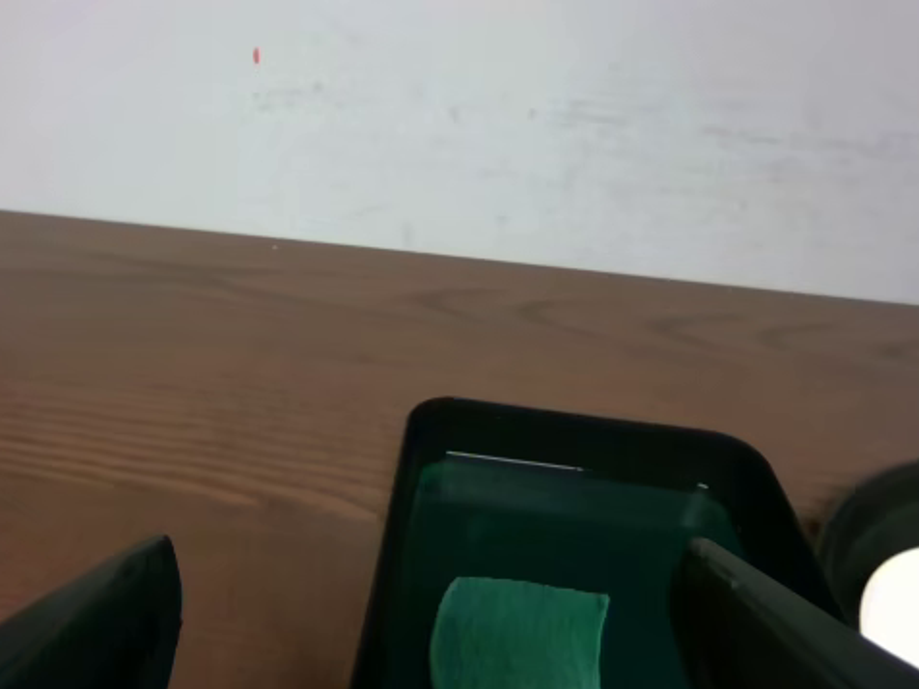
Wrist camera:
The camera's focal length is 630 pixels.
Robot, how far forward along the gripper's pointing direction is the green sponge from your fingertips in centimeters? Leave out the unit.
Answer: 9.5
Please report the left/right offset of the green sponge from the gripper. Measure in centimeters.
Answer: right: 3.5
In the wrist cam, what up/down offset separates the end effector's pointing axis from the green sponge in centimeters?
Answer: down: 12.7
